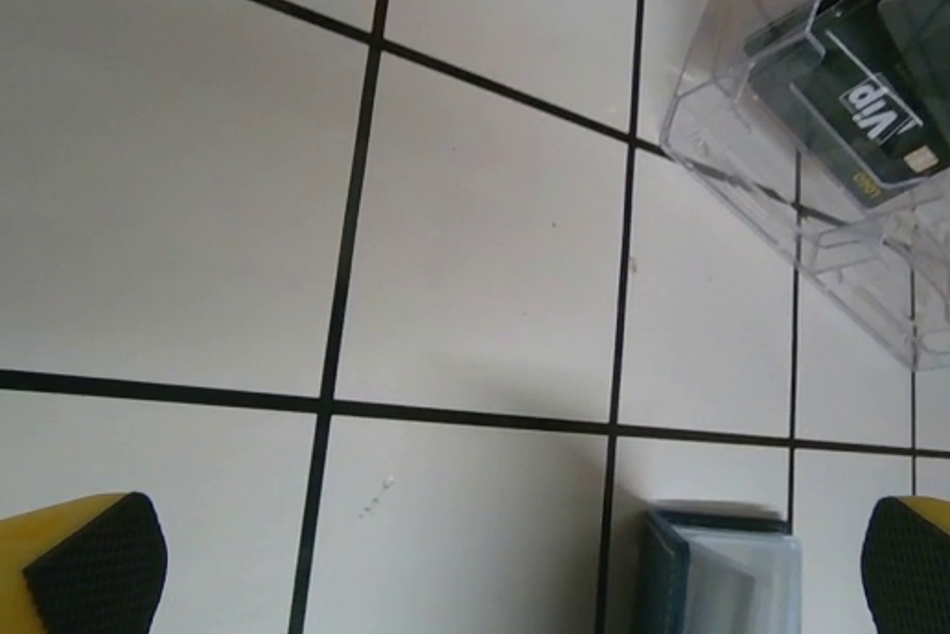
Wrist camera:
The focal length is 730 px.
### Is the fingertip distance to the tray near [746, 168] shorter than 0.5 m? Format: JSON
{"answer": true}

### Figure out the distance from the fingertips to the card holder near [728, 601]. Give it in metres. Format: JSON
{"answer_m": 0.177}

